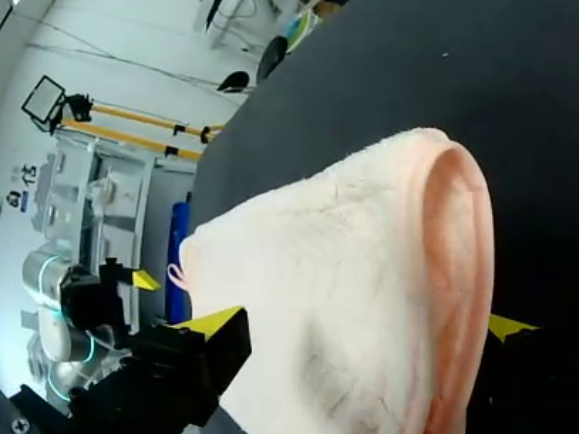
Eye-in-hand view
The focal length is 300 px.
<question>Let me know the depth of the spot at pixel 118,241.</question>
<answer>Approximately 73.0 in</answer>
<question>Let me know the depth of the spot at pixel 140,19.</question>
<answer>Approximately 80.3 in</answer>
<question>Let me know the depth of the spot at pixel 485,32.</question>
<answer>Approximately 3.9 in</answer>
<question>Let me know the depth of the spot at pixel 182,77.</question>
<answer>Approximately 87.8 in</answer>
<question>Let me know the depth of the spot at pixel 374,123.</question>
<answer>Approximately 6.5 in</answer>
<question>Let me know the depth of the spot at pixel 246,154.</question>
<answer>Approximately 15.4 in</answer>
